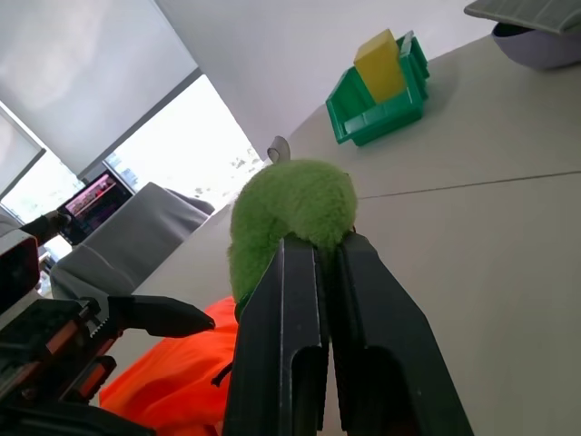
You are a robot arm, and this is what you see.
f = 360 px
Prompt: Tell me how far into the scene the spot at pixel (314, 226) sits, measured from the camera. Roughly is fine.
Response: 3 inches

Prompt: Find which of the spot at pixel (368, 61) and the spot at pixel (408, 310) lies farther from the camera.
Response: the spot at pixel (368, 61)

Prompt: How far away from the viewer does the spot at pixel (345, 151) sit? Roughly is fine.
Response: 21 inches

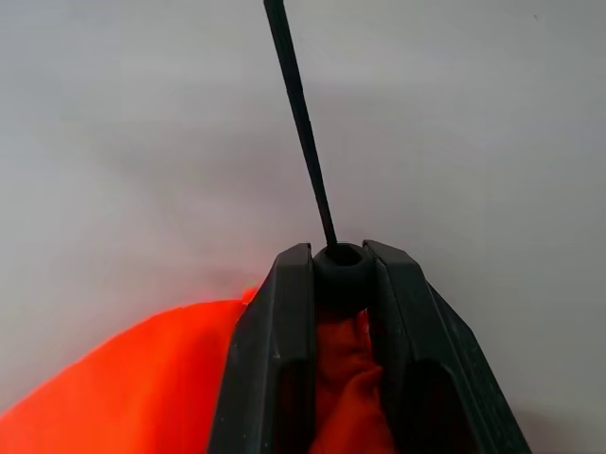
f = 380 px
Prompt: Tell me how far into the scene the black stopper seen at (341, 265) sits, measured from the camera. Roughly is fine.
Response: 3 inches

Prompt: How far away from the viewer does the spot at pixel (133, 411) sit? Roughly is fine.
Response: 3 inches

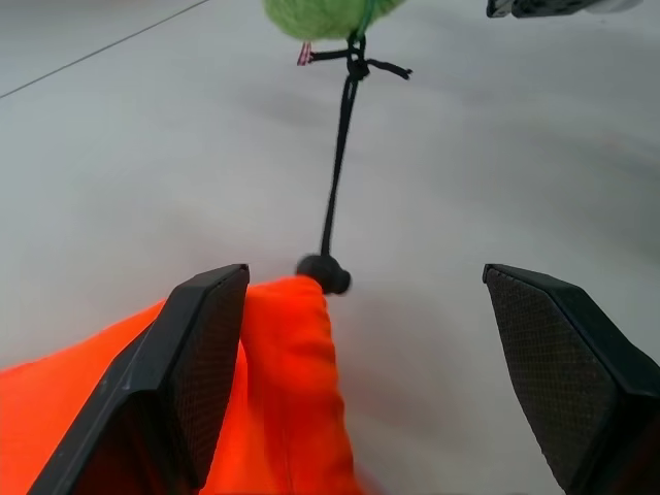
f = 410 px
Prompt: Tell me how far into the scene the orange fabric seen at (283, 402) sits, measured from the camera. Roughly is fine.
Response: 4 inches

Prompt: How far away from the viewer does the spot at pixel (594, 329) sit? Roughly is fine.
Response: 3 inches

